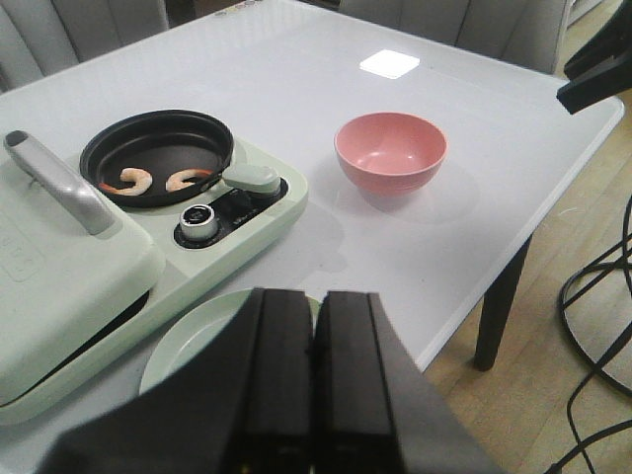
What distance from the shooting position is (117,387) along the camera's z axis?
16.47 inches

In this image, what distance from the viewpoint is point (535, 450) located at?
3.695ft

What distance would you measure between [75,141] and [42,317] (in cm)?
41.8

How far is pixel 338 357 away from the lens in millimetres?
87

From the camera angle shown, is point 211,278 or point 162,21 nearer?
point 211,278

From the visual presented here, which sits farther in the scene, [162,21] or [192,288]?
[162,21]

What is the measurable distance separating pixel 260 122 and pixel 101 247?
0.390m

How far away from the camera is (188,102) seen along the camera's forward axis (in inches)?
30.67

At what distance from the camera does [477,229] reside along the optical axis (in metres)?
0.550

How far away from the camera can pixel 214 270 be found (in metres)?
0.449

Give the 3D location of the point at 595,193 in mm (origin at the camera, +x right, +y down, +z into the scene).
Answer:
(1018, -80, 1781)

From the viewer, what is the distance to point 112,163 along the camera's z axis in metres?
0.564

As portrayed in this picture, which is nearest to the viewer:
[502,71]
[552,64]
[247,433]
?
[247,433]

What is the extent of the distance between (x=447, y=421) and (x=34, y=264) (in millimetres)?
390

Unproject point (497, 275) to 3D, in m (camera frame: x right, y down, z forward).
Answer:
(0.186, 0.062, 0.502)

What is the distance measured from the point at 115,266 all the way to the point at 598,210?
5.759ft

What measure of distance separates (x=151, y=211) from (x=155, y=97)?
365mm

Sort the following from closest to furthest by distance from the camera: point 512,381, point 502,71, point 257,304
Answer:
point 257,304
point 502,71
point 512,381

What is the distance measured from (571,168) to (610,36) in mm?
295

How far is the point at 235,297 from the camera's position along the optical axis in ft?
1.513

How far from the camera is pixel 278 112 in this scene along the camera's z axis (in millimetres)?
749

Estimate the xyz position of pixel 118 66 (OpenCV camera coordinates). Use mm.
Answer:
(-355, -266, 875)

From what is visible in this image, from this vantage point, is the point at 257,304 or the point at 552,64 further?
the point at 552,64
